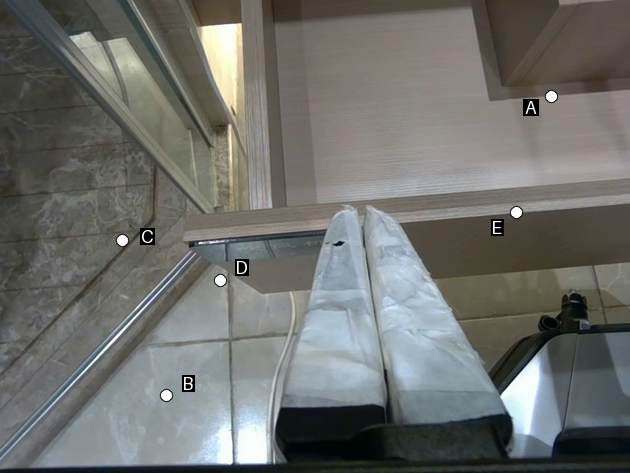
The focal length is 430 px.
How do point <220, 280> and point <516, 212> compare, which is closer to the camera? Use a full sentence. For point <220, 280> versus point <516, 212>, closer to the camera is point <516, 212>.
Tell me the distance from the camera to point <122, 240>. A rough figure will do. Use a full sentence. Along the camera's viewing axis, point <122, 240> is 61 centimeters out.
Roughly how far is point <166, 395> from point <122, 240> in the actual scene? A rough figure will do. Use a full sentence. A straight line from point <166, 395> to point <122, 240> would be 22 centimeters long.
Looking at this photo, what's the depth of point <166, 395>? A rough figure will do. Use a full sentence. The depth of point <166, 395> is 56 centimeters.
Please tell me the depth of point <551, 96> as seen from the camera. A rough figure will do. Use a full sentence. The depth at point <551, 96> is 43 centimeters.
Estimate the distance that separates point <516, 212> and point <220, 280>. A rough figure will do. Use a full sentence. distance from point <516, 212> to point <220, 280> is roughly 47 centimeters
